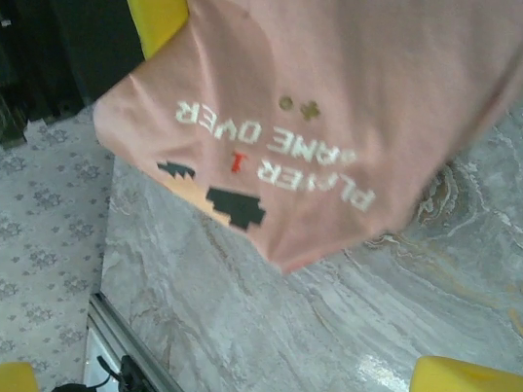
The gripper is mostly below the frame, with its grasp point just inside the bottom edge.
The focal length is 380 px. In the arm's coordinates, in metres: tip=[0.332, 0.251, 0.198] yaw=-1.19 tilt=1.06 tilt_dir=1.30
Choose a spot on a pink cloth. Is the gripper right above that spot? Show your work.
Pink cloth: at (307, 117)
Spot straight below the gripper: (507, 318)
Error right in the picture: about -0.049 m
Error up in the picture: about 0.107 m
Picture right, in the arm's axes = (cos(yaw), sin(yaw)) = (cos(-1.19), sin(-1.19)) = (0.372, -0.928)
Picture up, in the arm's axes = (-sin(yaw), cos(yaw)) = (0.928, 0.372)
Move = error right * picture right + error up * picture up = -0.049 * (0.372, -0.928) + 0.107 * (0.928, 0.372) = (0.081, 0.085) m
Target = tip + move = (0.332, 0.251) + (0.081, 0.085) = (0.413, 0.336) m
Length of the move = sqrt(0.081^2 + 0.085^2) = 0.117 m
Lined up (within 0.02 m)? 0.117 >= 0.02, so no
